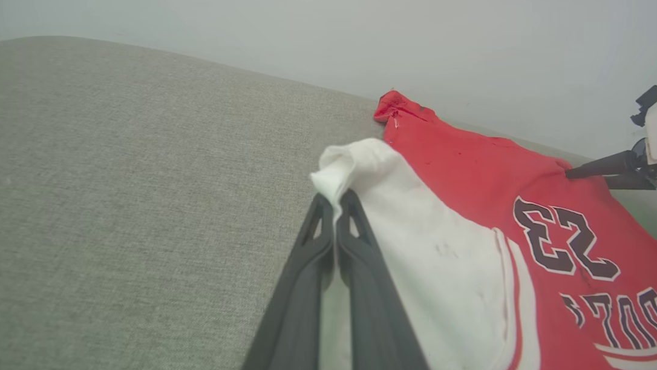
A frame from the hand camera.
Quick one: depth of the pale wall near (387, 23)? Answer: About 49.8 cm.
Determine the distance from the spot at (579, 225) to the pale wall near (387, 23). Answer: Just about 42.1 cm.
How much distance separates the camera from the spot at (509, 78)? Answer: I'd estimate 55.3 cm.
So which is further, the spot at (80, 39) or the spot at (579, 225)? Answer: The spot at (80, 39) is the farther one.
what depth is the spot at (649, 79) at Answer: I'd estimate 53.4 cm.
Say the depth of the spot at (492, 194). Answer: Somewhere near 27.6 cm.
